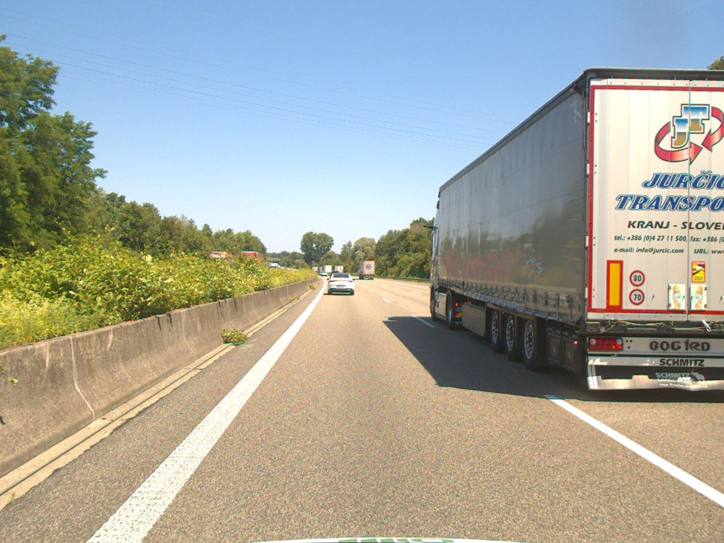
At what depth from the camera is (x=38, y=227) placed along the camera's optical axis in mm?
64471

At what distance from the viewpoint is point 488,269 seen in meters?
15.0

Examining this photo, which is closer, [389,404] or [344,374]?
[389,404]

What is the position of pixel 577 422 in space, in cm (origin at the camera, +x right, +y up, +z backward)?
(221, -148, -753)

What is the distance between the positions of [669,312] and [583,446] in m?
2.10

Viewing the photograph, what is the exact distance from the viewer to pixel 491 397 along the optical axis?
9.13m

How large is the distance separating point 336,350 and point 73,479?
29.8 ft

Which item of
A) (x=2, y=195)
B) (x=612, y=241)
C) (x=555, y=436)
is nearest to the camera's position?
(x=555, y=436)

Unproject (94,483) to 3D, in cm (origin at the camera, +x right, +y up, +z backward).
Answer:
(-189, -143, -518)

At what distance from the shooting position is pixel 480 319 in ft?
53.0

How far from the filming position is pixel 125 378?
343 inches

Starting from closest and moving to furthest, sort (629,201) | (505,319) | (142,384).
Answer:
(629,201), (142,384), (505,319)

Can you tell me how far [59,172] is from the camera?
59610 mm

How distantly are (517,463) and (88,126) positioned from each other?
2707 inches

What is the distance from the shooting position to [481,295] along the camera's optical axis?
1576cm

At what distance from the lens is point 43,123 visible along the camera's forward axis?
56.7m

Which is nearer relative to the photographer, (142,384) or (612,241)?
(612,241)

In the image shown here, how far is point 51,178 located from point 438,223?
142ft

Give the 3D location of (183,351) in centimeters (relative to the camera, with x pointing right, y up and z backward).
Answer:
(-288, -123, -1175)

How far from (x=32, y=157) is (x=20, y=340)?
56.0m

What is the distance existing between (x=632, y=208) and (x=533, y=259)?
3.36 m

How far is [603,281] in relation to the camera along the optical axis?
27.3 feet

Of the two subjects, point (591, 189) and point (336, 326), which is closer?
point (591, 189)
